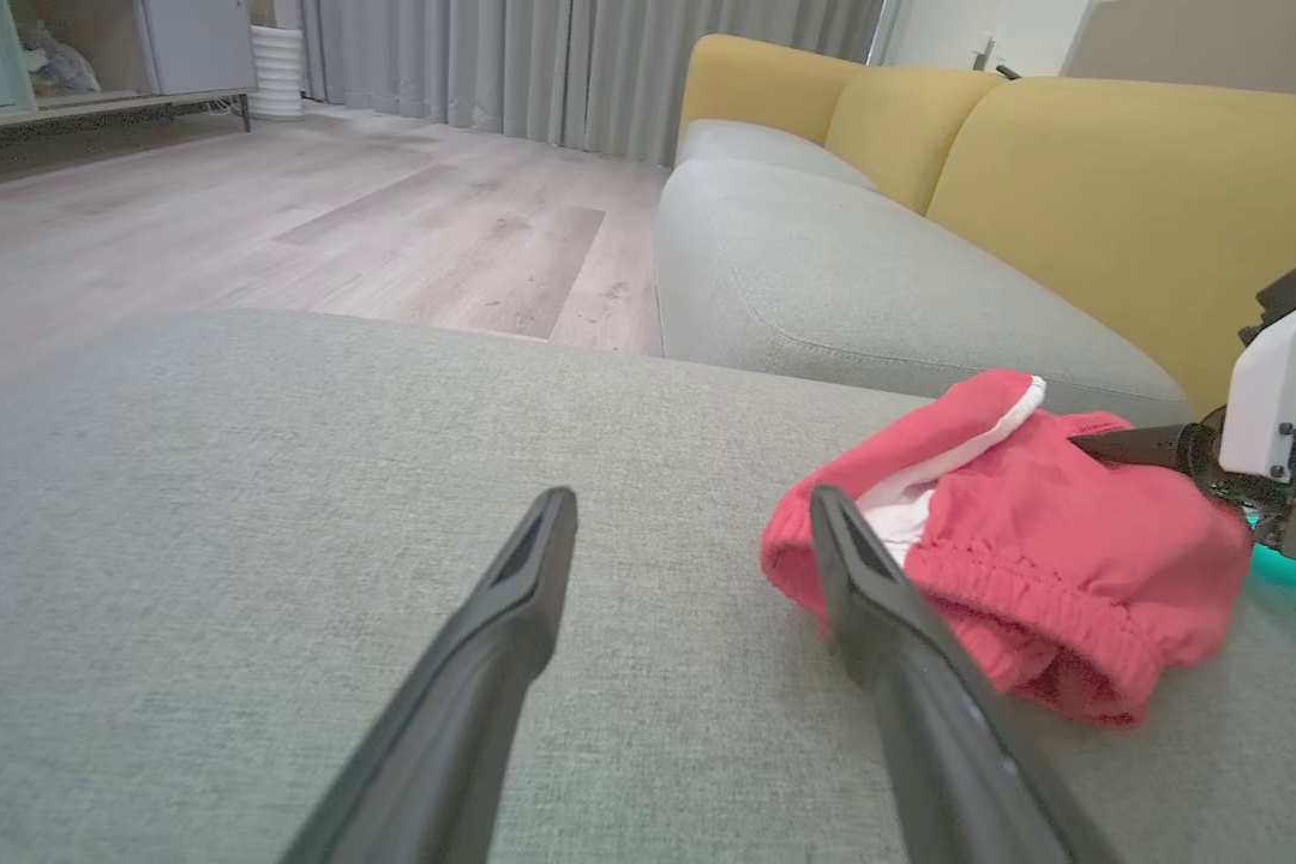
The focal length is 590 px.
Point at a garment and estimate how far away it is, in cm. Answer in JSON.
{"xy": [1069, 553], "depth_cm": 16.3}
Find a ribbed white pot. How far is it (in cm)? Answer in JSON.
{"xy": [275, 43], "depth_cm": 231.7}
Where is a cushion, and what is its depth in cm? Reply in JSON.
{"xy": [819, 286], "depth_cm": 64.2}
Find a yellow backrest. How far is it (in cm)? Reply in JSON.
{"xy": [1155, 193], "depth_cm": 81.0}
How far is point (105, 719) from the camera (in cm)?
13.7
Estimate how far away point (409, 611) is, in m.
0.18
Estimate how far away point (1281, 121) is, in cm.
67.0
